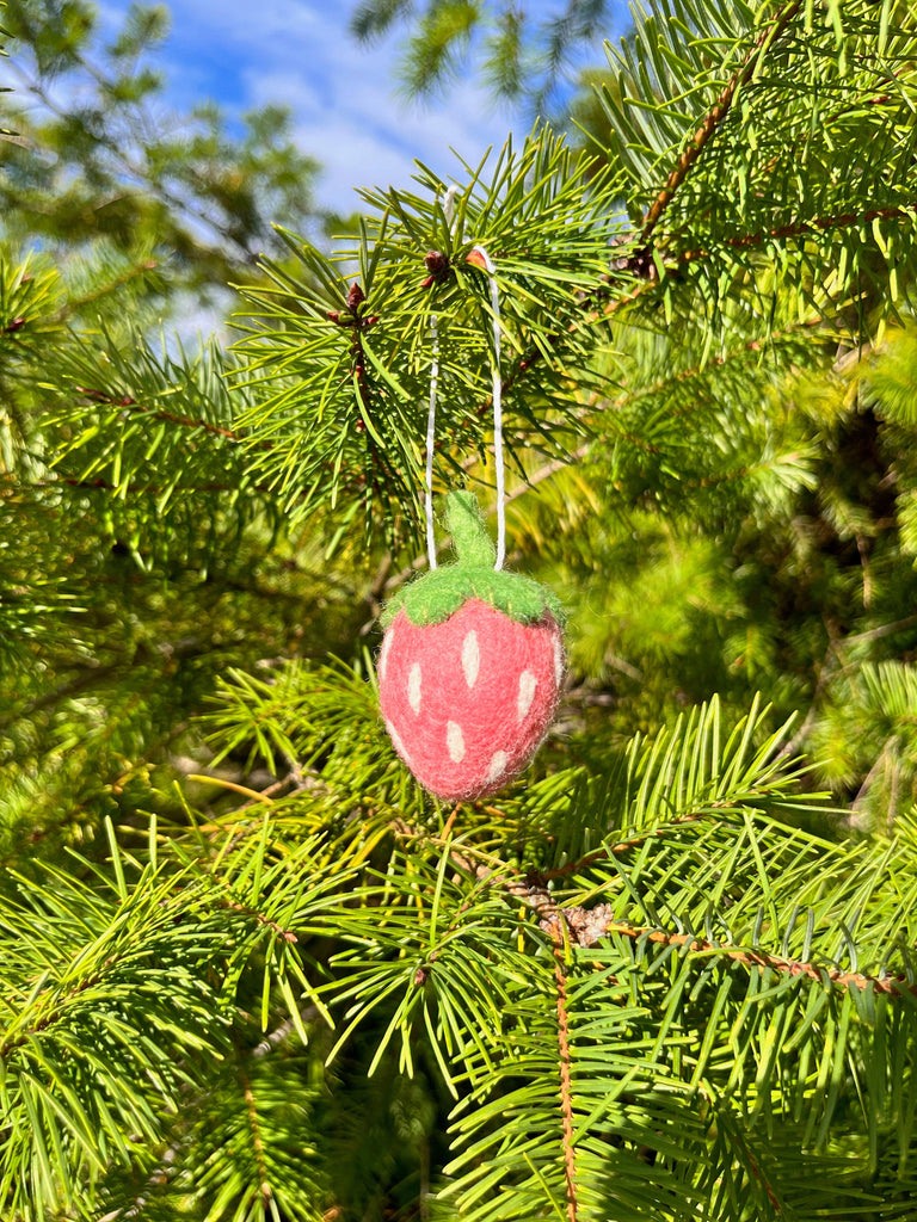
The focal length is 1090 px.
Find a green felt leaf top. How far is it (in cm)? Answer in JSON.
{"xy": [471, 578], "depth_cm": 23.6}
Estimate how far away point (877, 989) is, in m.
0.20
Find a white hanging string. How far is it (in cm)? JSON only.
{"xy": [497, 421], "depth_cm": 22.9}
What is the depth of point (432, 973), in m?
0.22
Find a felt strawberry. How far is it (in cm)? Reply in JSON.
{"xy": [468, 666], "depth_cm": 22.9}
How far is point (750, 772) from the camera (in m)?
0.26
